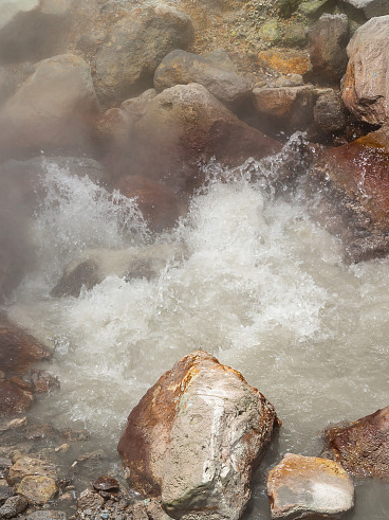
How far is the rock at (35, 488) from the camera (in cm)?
381.4
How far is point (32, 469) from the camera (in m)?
3.99
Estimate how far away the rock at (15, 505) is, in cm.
365.4
